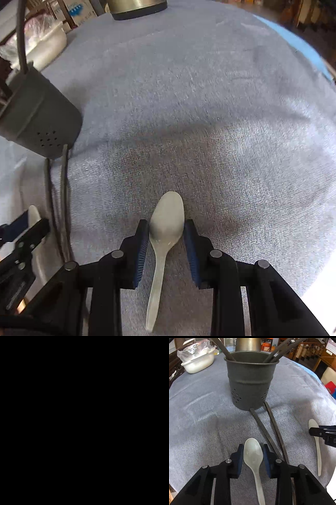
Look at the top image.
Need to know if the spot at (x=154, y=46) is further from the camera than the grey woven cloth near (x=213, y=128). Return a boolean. true
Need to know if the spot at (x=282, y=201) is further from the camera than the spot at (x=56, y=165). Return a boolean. false
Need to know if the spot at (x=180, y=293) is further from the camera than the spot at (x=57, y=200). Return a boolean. false
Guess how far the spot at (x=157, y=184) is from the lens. It's roughly 13.1 centimetres from the lens.
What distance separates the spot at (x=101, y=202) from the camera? It's roughly 13.3 centimetres from the lens.
